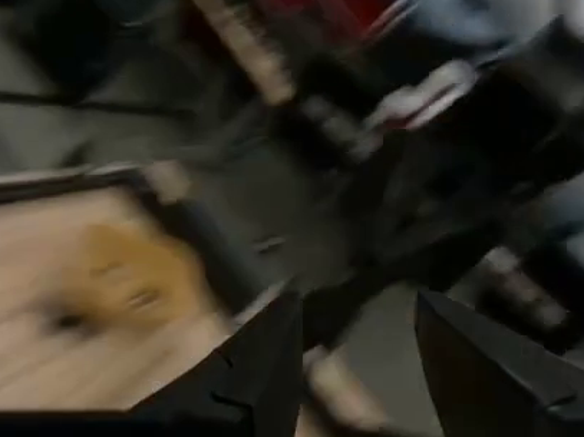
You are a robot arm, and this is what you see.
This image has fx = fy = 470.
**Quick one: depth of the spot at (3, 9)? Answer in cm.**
235.7

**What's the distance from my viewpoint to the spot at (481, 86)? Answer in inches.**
8.3

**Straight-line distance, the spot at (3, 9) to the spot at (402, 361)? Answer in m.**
3.133

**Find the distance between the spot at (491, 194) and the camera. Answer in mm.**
218

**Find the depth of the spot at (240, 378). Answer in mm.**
65

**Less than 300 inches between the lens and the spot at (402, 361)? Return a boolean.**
True

